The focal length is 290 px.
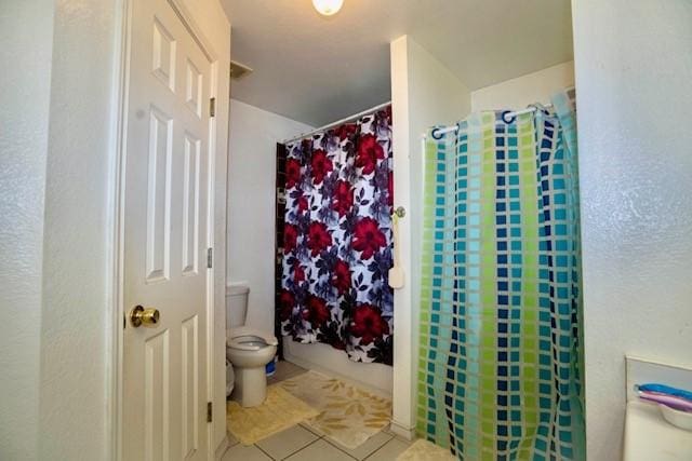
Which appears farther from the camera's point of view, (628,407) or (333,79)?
(333,79)

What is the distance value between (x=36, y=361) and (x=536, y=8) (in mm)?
2369

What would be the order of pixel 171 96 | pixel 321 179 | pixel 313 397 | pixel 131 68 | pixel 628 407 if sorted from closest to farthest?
pixel 628 407
pixel 131 68
pixel 171 96
pixel 313 397
pixel 321 179

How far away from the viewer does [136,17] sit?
855 mm

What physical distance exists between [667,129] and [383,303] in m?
1.65

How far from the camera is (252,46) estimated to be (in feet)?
6.05

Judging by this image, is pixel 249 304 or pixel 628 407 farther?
pixel 249 304

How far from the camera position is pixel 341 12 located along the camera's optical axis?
157cm

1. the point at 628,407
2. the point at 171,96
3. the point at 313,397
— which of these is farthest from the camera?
the point at 313,397

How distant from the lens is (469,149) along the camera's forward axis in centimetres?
157

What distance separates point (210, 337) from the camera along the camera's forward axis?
4.45 feet

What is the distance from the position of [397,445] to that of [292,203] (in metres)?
1.97

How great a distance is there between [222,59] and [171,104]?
647 mm

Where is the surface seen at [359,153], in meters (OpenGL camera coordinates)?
(0.10, 0.57, -2.16)

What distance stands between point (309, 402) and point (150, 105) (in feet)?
6.42

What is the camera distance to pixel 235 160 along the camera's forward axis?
253 centimetres

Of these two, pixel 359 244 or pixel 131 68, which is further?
pixel 359 244

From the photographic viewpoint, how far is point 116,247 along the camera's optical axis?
0.77 m

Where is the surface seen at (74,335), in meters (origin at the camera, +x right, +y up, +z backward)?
(-0.63, -0.24, -0.67)

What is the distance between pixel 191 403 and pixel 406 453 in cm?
110

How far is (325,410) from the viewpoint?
1.91 m

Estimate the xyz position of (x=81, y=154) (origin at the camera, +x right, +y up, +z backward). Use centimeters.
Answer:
(-63, 18, -69)

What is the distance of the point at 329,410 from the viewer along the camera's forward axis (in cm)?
190
